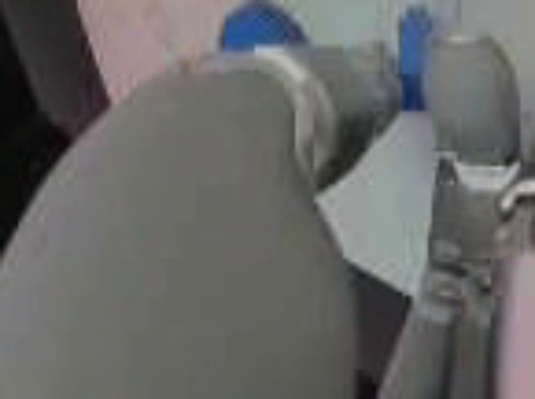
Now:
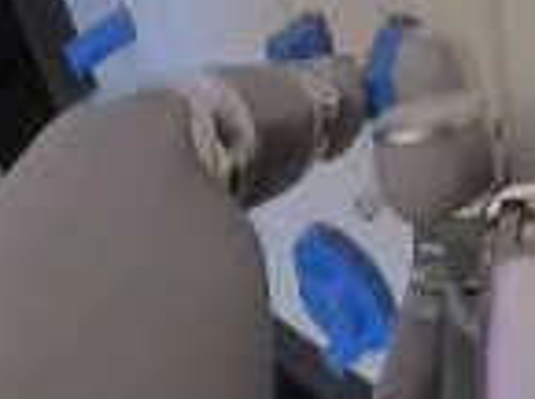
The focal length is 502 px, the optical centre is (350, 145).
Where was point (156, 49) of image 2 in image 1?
out of view
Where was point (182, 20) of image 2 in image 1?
out of view
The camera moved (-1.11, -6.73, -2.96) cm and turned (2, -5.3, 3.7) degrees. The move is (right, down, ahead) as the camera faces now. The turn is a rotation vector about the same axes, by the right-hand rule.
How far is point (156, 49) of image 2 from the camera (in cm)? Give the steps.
Same point in image 1: out of view, so can't triangulate
Estimated depth ≈ 25.5 cm
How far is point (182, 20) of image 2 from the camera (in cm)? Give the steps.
Same point in image 1: out of view, so can't triangulate
Estimated depth ≈ 22.5 cm
